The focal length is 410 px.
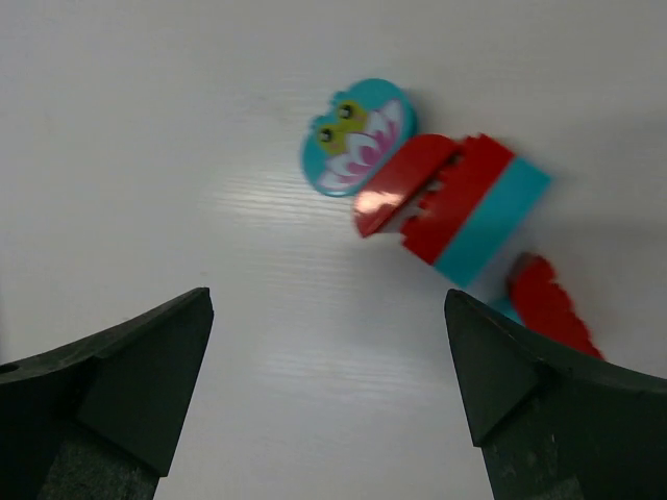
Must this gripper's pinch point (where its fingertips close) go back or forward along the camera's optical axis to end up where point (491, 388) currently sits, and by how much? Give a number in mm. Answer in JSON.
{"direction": "back", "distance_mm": 46}

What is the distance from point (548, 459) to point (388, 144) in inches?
5.96

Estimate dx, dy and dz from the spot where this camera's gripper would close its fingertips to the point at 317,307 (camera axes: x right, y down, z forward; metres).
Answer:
(-0.010, 0.018, 0.104)

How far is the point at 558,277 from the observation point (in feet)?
0.690

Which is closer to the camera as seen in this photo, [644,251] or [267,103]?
[644,251]

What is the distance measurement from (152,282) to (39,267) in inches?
4.31

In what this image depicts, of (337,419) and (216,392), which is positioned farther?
(216,392)

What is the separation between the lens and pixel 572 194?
203 millimetres

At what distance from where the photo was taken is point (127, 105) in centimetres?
27.5

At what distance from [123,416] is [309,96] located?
0.195 meters

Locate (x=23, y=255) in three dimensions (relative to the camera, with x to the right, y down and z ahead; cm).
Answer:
(-25.4, 0.7, 32.2)

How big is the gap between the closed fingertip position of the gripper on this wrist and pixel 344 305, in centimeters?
10.0

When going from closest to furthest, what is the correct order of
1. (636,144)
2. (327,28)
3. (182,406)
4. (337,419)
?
(182,406) < (636,144) < (327,28) < (337,419)

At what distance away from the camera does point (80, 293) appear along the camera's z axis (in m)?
0.309

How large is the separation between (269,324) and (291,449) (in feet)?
0.285

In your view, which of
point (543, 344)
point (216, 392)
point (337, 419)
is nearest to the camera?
point (543, 344)

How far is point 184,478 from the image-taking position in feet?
0.995

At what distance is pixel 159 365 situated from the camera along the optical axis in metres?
0.109

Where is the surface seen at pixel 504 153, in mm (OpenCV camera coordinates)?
(72, -42, 182)

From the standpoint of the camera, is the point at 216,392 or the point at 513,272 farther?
the point at 216,392

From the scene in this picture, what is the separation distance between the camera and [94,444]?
8.1cm

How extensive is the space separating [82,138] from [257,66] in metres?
0.146

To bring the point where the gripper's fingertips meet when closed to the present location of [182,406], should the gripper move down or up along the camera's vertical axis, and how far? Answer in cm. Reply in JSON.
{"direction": "down", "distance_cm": 3.0}

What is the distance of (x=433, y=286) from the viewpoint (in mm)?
230

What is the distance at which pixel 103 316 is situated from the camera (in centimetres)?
30.5

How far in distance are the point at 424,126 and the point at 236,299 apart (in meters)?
0.159

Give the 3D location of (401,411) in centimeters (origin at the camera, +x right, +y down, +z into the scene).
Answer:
(3.6, 9.9, 24.6)
